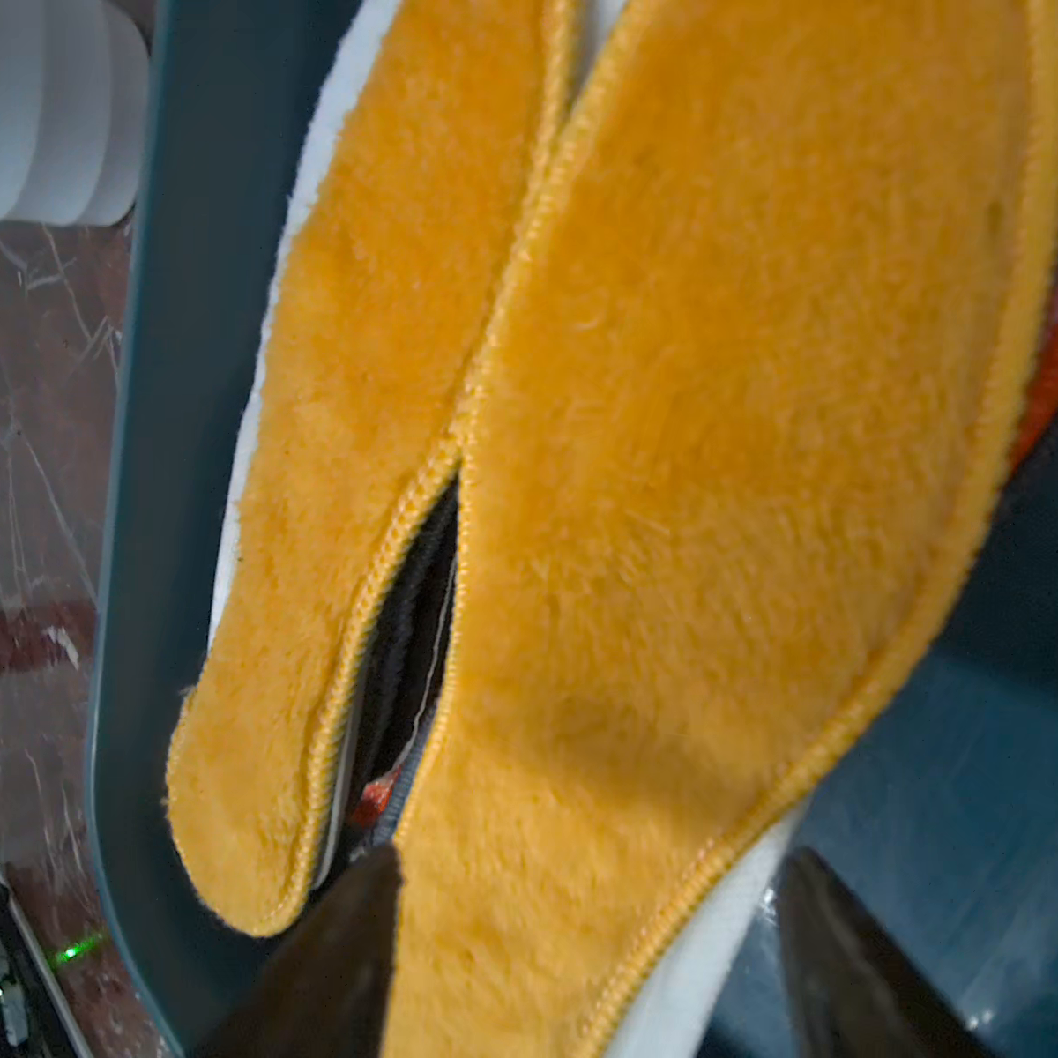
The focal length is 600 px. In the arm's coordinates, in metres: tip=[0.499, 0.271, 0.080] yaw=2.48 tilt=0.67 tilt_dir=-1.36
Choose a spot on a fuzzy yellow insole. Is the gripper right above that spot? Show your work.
Fuzzy yellow insole: pixel (754, 365)
Where the gripper would land: (607, 852)
Gap right in the picture ≈ 0.024 m
Gap up in the picture ≈ 0.073 m
Picture right, in the arm's axes = (cos(yaw), sin(yaw)) = (cos(2.48), sin(2.48)) = (-0.789, 0.614)
Picture up, in the arm's axes = (-sin(yaw), cos(yaw)) = (-0.614, -0.789)
Move = gap right × picture right + gap up × picture up = 0.024 × (-0.789, 0.614) + 0.073 × (-0.614, -0.789) = (-0.064, -0.043) m
Goal = tip + move = (0.499, 0.271) + (-0.064, -0.043) = (0.435, 0.228) m
Length of the move = √((-0.064)² + (-0.043)²) = 0.077 m
Lined up (within 0.02 m)? 0.077 ≥ 0.02, so no
